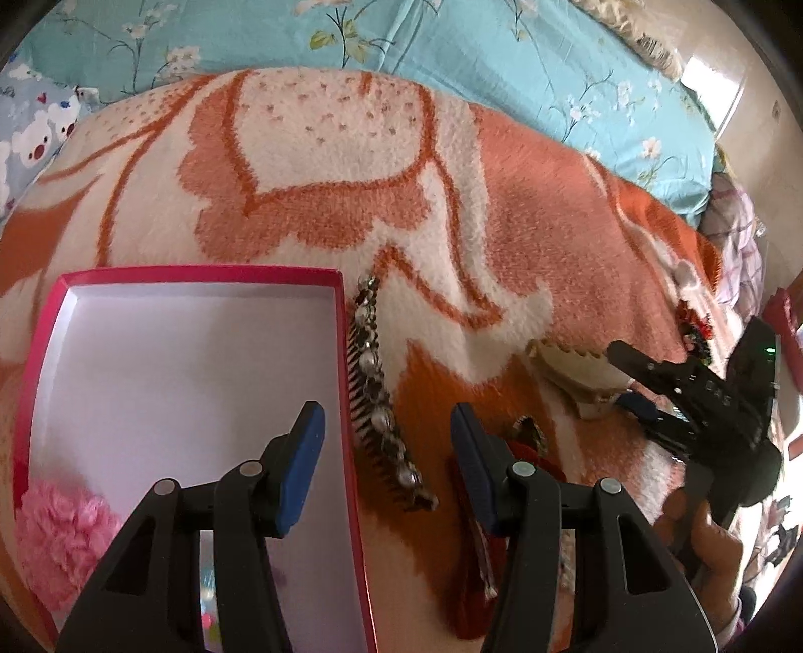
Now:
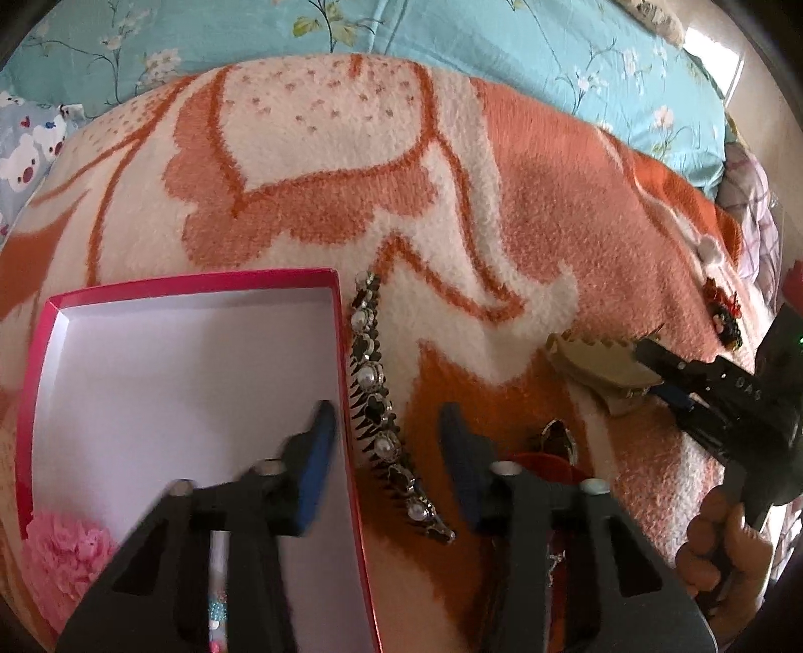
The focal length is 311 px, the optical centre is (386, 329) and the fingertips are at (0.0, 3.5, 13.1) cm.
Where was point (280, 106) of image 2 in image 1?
[293, 115]
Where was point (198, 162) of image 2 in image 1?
[213, 160]
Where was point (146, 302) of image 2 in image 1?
[157, 287]
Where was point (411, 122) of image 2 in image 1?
[412, 141]
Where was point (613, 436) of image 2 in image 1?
[581, 436]
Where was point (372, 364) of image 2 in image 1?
[372, 350]
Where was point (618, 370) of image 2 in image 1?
[591, 377]
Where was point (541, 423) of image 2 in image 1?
[514, 419]
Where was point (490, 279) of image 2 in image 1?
[472, 289]
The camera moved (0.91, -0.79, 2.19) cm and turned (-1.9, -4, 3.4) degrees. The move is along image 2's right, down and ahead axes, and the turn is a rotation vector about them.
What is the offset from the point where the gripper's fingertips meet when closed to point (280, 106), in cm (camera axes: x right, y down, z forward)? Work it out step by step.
In image 1: (293, 115)
Lens distortion: large, but it mostly cancels out here
Without the rotation = (293, 115) rotated by (1.9, 4, -3.4) degrees = (302, 109)
Parallax in x = 302 - 280 = 22 px
Pixels from centre = 302 - 386 = -84 px
Depth = (focal length * move right - pixels from centre * move ahead) / parallax = (311 * 0.91 - (-84) * 2.19) / 22 = (283.01 - (-183.96)) / 22 = 466.97 / 22 = 21.2 cm
Right of the camera ≈ -9.4 cm
Down from the camera ≈ -19.8 cm
From the fingertips = (right, down, depth) - fingertips = (-9.4, -19.8, 21.2) - (0.0, 3.5, 13.1) = (-9.4, -23.3, 8.1) cm
Is that point where the fingertips would close? no
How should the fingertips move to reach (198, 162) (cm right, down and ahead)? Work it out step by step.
In image 1: (213, 160)
Lens distortion: too large to triangulate
Depth ≈ 19.1 cm
Right of the camera ≈ -15.2 cm
Down from the camera ≈ -13.5 cm
From the fingertips = (right, down, depth) - fingertips = (-15.2, -13.5, 19.1) - (0.0, 3.5, 13.1) = (-15.2, -17.0, 6.0) cm
Is that point where the fingertips would close? no
